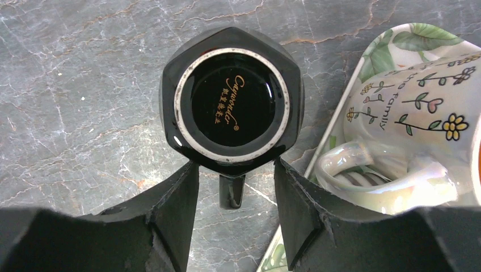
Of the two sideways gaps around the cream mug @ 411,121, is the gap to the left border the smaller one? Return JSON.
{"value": "no"}

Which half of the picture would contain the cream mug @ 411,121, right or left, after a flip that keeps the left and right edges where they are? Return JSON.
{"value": "right"}

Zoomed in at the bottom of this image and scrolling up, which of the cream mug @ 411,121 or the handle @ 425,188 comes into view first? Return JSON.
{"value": "the handle"}

